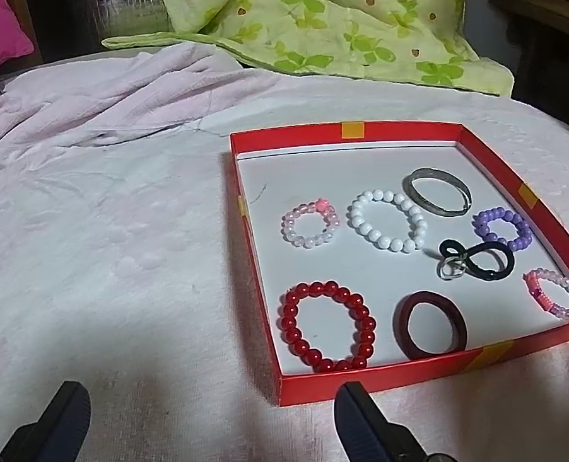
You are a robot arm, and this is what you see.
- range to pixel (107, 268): 26.9 cm
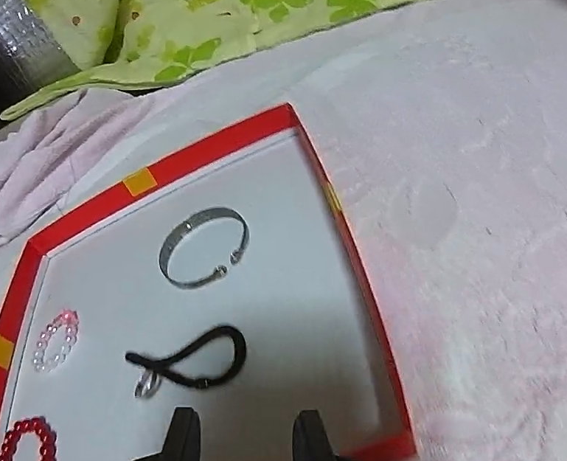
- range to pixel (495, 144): 27.9 cm
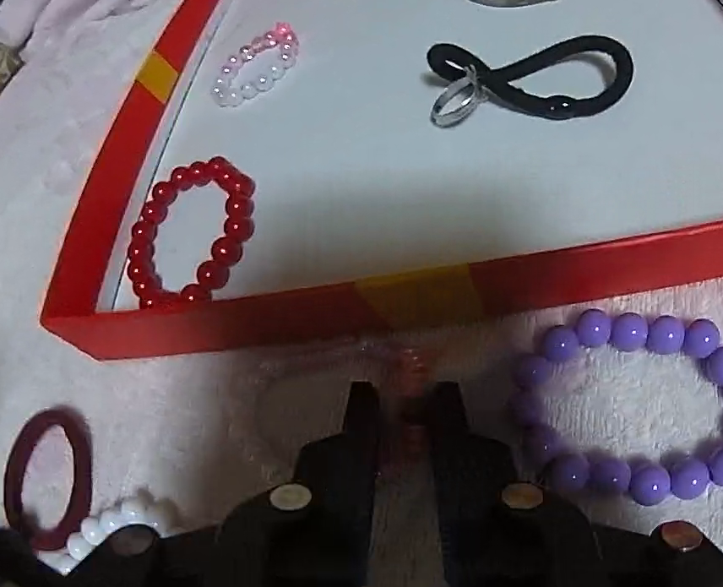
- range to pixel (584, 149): 14.3 cm
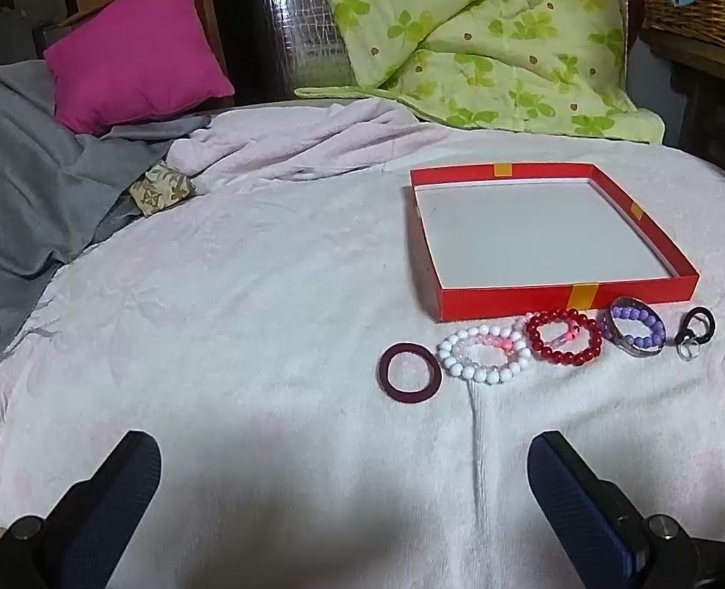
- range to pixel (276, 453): 27.8 cm
